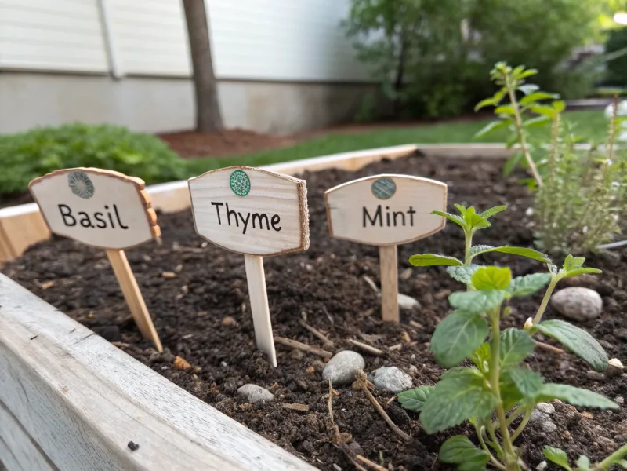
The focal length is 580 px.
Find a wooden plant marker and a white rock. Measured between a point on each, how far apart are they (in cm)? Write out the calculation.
Wooden plant marker: at (253, 226), depth ≈ 35.6 cm
White rock: at (578, 303), depth ≈ 44.0 cm
Offset across the image ≈ 24.3 cm
Depth offset = 44.0 − 35.6 = 8.4 cm
Total distance = √(offset across the image² + depth offset²) = √(24.3² + 8.4²) = 25.7 cm
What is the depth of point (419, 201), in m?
0.39
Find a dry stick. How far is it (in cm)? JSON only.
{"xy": [378, 406], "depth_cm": 33.9}
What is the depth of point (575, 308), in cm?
44.0
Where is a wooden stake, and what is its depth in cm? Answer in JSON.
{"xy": [260, 306], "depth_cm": 38.4}
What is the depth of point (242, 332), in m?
0.43
